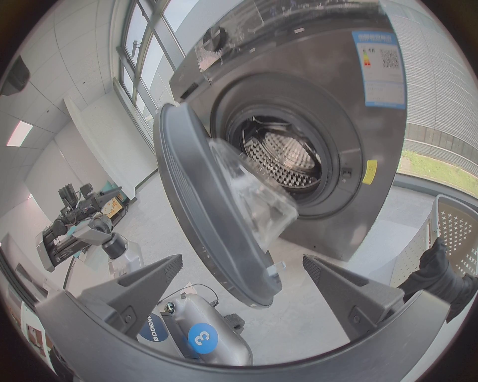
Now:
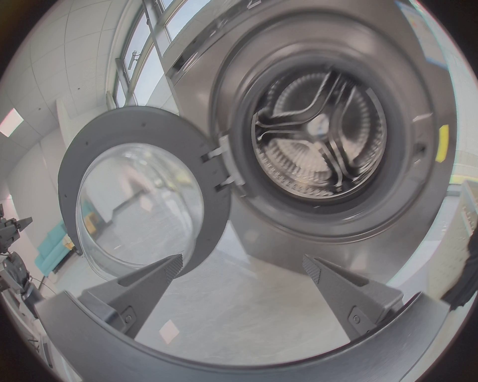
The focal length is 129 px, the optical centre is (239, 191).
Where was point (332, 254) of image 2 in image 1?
[297, 226]
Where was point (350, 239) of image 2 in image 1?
[305, 218]
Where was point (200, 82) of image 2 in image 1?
[202, 112]
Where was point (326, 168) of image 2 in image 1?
[309, 159]
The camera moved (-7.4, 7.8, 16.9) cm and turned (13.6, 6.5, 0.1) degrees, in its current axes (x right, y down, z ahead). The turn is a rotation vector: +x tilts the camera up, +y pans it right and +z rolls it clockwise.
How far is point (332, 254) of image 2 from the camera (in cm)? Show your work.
Same point in image 1: (297, 226)
Lens distortion: too large to triangulate
Estimated depth ≈ 27.5 cm
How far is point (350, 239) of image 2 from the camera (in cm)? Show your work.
Same point in image 1: (305, 218)
Lens distortion: too large to triangulate
Estimated depth ≈ 22.5 cm
